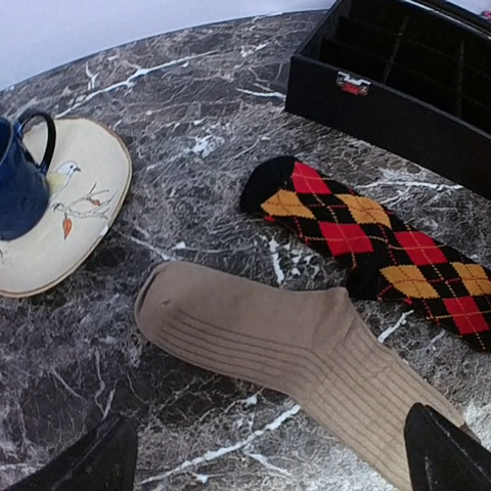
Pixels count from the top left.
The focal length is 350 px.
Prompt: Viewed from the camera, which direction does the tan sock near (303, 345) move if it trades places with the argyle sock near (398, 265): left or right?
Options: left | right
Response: right

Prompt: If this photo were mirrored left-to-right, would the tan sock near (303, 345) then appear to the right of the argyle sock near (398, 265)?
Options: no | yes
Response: yes

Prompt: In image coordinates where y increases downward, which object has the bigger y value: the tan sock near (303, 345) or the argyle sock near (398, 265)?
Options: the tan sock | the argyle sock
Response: the tan sock

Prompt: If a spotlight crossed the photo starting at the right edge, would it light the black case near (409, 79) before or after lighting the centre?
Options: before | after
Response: before

